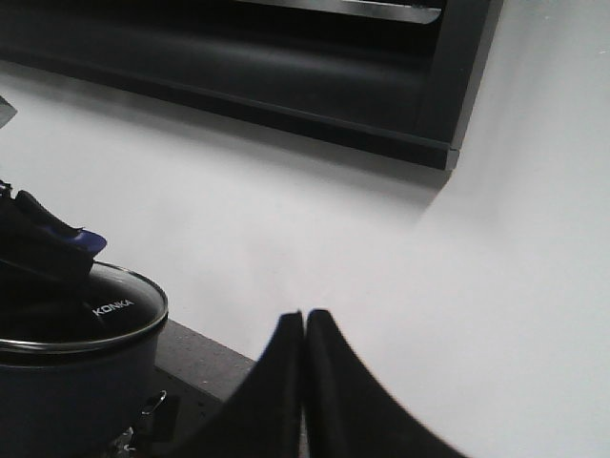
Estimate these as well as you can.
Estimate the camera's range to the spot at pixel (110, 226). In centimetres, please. approx. 71.7 cm
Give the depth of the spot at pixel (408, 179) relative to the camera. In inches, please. approx. 19.9 in
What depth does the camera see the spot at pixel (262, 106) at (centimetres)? approx. 49.6 cm
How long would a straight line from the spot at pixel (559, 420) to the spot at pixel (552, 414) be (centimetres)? approx. 0.8 cm
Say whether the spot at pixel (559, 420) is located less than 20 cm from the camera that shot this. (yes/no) no
